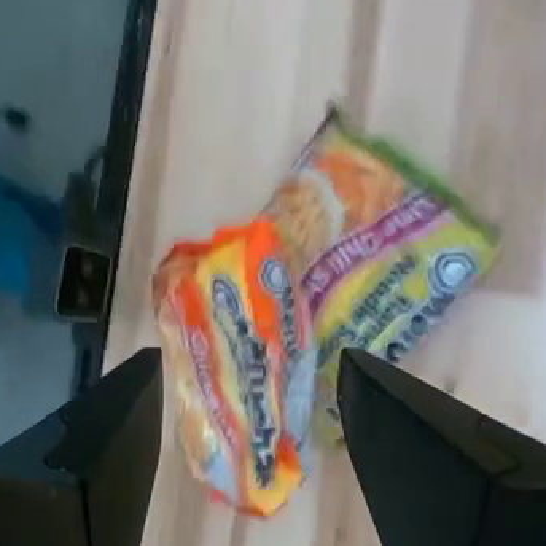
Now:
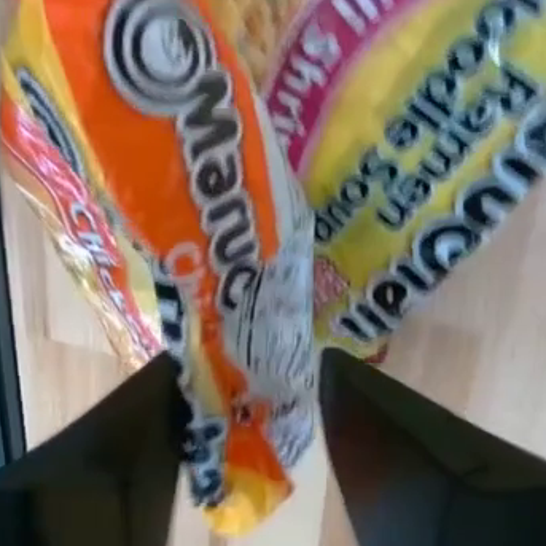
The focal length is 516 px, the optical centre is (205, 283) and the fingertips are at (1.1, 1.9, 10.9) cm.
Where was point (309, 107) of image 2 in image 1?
[314, 302]
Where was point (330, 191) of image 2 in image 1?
[323, 341]
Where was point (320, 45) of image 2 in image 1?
[320, 277]
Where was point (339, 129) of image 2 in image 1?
[329, 314]
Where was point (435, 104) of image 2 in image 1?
[370, 307]
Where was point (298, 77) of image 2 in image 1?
[309, 289]
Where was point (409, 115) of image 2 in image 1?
[359, 311]
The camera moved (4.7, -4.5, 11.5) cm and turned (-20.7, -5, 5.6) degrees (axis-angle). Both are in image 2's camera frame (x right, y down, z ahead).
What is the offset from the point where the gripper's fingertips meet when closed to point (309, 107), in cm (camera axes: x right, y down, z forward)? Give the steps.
Match in image 1: (314, 302)
Lens distortion: small
Without the rotation = (314, 302) rotated by (20.7, 5, -5.6) degrees = (362, 93)
Parallax in x = 362 - 309 = 53 px
Pixels from centre = 362 - 205 = 157 px
Depth = (focal length * move right - pixels from centre * move ahead) / parallax = (516 * 4.7 - 157 * 11.5) / 53 = (2425.2 - 1805.5) / 53 = 619.7 / 53 = 11.7 cm
Right of the camera = (x - centre x) * depth / focal length = (309 - 205) * 11.7 / 516 = 2.4 cm
Down from the camera = (y - centre y) * depth / focal length = (107 - 283) * 11.7 / 516 = -4.0 cm
Offset = (right, down, depth) - fingertips = (2.4, -4.0, 11.7) - (1.1, 1.9, 10.9) = (1.3, -5.9, 0.8) cm
Is that point where the fingertips would close? no
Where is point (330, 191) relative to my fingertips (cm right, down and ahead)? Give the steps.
Match in image 1: (323, 341)
Lens distortion: small
Without the rotation = (323, 341) rotated by (20.7, 5, -5.6) degrees = (372, 136)
Parallax in y = 136 - 191 = -55 px
Pixels from centre = 136 - 283 = -147 px
Depth = (focal length * move down - pixels from centre * move ahead) / parallax = (516 * (-4.5) - (-147) * 11.5) / (-55) = (-2322 - (-1690.5)) / (-55) = -631.5 / (-55) = 11.5 cm
Right of the camera = (x - centre x) * depth / focal length = (330 - 205) * 11.5 / 516 = 2.8 cm
Down from the camera = (y - centre y) * depth / focal length = (191 - 283) * 11.5 / 516 = -2.1 cm
Offset = (right, down, depth) - fingertips = (2.8, -2.1, 11.5) - (1.1, 1.9, 10.9) = (1.7, -4.0, 0.6) cm
Is that point where the fingertips would close? no
